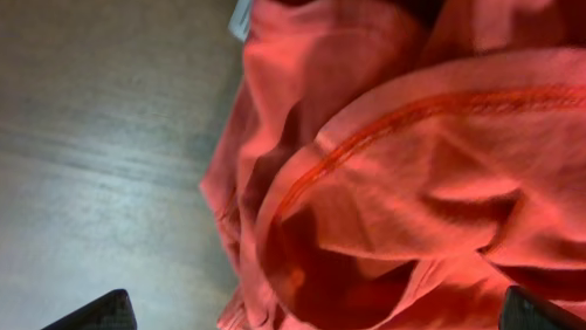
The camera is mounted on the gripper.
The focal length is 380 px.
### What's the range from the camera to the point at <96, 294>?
25.9 centimeters.

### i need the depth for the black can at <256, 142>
No black can in view, so I can't say.

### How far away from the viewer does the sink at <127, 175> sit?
I can't see the sink here.

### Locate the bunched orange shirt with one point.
<448, 138>

